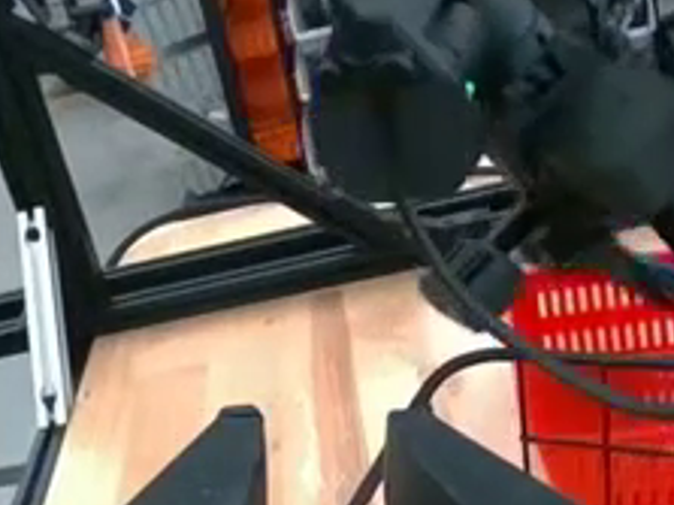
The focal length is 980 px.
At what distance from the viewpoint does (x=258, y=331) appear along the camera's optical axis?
662 mm

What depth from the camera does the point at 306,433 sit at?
547 millimetres

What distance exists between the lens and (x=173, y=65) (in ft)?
9.116

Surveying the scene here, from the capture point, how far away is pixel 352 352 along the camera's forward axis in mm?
615

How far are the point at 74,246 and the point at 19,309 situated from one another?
3.59 inches

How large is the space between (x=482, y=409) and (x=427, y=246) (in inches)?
5.53

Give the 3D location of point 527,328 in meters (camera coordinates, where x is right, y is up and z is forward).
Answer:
(0.101, -0.041, 0.544)

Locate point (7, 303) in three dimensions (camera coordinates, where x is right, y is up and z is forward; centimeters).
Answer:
(-25.6, -4.0, 73.3)

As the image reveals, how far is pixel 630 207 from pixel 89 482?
12.90 inches

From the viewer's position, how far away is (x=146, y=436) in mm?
573

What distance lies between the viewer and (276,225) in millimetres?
782

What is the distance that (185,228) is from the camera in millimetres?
817

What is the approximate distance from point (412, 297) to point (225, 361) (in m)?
0.133

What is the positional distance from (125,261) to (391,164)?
1.508ft

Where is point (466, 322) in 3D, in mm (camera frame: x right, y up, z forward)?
(55, -31, 439)

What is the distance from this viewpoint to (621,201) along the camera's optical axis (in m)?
0.403

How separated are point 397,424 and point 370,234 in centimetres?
59.5

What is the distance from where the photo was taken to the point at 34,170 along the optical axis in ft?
2.113
